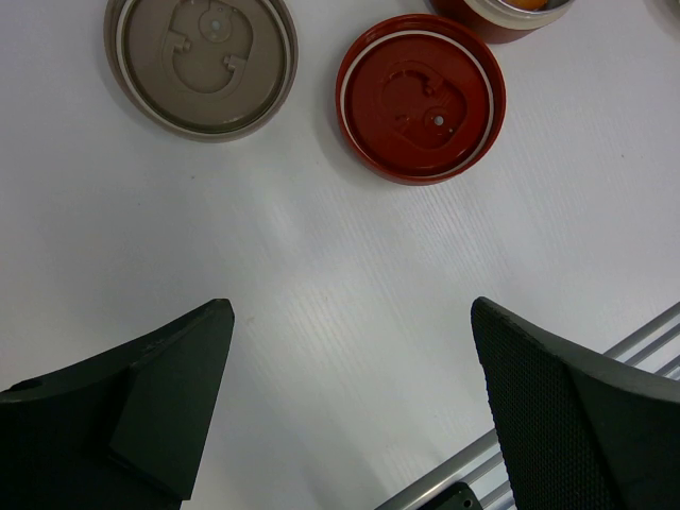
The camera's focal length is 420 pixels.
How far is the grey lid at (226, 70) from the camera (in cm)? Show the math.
True span ≈ 11.3 cm
Edge pixels: (114, 70), (294, 70)
Apparent span = 294 - 114 = 180 px
Distance = focal length · true span / apparent span = 420 · 11.3 / 180 = 26.4 cm
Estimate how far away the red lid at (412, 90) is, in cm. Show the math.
True span ≈ 11.7 cm
Edge pixels: (359, 37), (480, 157)
Apparent span = √((480 - 359)² + (157 - 37)²) = 170 px
Distance = focal length · true span / apparent span = 420 · 11.7 / 170 = 28.9 cm
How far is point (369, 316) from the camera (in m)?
0.321
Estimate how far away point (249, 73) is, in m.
0.274
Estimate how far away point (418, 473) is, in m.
0.346
